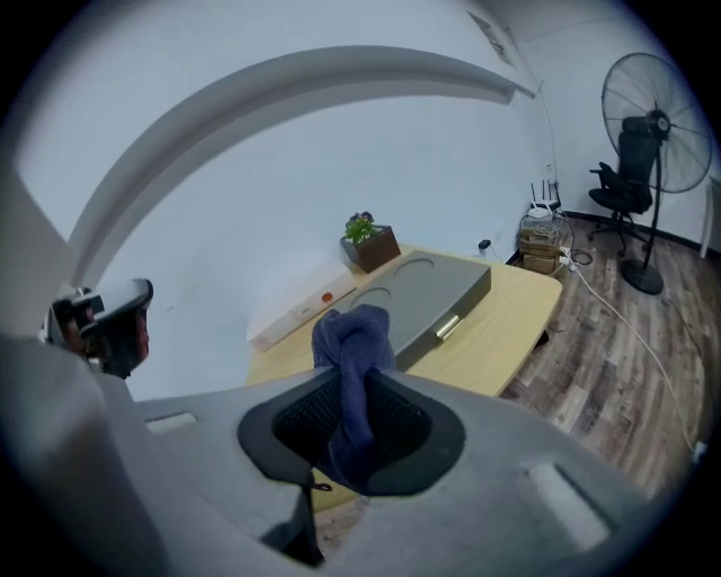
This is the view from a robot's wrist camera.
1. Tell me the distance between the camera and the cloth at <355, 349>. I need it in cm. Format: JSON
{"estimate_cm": 10.2}
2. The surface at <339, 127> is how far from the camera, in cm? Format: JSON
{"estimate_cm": 49.3}
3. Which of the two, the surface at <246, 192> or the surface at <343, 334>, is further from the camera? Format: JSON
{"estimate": "surface at <246, 192>"}
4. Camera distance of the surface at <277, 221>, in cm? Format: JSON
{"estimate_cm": 53.3}
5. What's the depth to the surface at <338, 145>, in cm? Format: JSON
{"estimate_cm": 51.7}
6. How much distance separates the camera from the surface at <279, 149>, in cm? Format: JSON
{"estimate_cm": 45.6}
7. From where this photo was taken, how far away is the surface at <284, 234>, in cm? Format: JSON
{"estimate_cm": 55.4}
